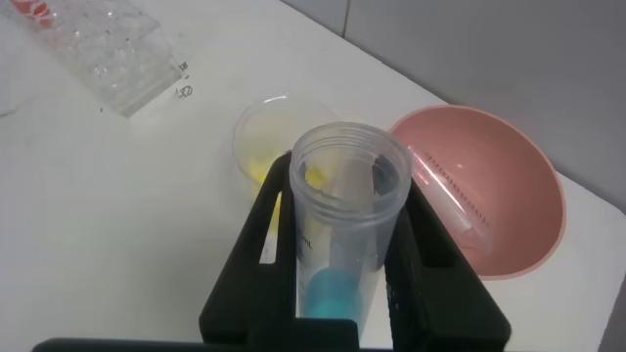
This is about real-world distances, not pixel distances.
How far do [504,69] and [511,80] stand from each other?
0.044ft

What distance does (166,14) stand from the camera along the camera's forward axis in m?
0.418

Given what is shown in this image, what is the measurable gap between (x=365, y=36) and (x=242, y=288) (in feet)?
1.262

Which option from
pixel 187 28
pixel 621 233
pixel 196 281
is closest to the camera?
pixel 196 281

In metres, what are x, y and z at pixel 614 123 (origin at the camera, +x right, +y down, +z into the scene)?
(0.269, -0.049, 0.279)

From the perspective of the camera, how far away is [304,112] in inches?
14.16

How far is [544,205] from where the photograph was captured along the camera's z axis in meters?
0.260

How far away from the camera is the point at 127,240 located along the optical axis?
290 mm

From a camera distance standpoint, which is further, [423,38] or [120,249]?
[423,38]

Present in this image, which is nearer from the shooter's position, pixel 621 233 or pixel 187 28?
pixel 621 233

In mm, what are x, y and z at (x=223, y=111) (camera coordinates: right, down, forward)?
(-98, -76, 356)

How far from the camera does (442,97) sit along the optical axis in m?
0.379

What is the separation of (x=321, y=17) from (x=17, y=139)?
1.224 ft

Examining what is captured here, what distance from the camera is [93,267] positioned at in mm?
279

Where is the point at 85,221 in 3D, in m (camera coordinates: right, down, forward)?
(-0.212, 0.040, 0.295)

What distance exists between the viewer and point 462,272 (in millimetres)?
75

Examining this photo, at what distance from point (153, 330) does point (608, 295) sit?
413 millimetres

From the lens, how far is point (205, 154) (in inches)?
13.07

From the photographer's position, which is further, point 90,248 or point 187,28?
point 187,28

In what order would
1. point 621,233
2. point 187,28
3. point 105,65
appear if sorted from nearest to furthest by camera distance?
point 621,233
point 105,65
point 187,28

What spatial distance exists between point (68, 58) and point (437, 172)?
1.446 ft

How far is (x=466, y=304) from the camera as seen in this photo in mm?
67

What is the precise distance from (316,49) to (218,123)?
0.526 ft
